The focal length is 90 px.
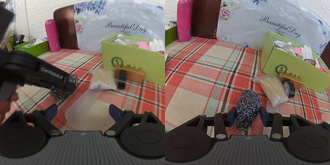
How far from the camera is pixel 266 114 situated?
10.8 cm

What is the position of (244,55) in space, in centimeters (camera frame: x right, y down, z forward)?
(-1.0, -8.9, 30.6)

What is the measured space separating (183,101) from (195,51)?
18.4cm

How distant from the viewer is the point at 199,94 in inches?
6.80

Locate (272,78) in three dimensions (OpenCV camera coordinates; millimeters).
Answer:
(66, -12, 240)

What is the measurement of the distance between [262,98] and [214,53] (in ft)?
0.651

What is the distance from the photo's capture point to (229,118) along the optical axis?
9.9 centimetres

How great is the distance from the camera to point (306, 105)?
231 millimetres

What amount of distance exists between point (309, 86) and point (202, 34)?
48.2cm

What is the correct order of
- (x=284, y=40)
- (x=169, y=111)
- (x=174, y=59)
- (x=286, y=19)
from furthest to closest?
1. (x=284, y=40)
2. (x=286, y=19)
3. (x=174, y=59)
4. (x=169, y=111)

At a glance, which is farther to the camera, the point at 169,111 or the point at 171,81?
the point at 171,81

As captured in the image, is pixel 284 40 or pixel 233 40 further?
pixel 233 40

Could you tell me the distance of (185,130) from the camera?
0.055m

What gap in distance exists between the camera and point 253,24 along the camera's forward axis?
303 millimetres

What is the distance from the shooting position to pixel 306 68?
231 millimetres

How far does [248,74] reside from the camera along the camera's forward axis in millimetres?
247

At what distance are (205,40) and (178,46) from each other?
113mm

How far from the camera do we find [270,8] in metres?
0.251

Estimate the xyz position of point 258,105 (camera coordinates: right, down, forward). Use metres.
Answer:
(0.016, 0.036, 0.143)

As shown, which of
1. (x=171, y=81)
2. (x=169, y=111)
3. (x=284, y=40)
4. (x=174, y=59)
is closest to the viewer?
(x=169, y=111)

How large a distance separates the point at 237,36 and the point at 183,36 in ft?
0.752

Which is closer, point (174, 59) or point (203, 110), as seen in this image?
point (203, 110)

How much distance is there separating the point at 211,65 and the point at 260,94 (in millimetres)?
148
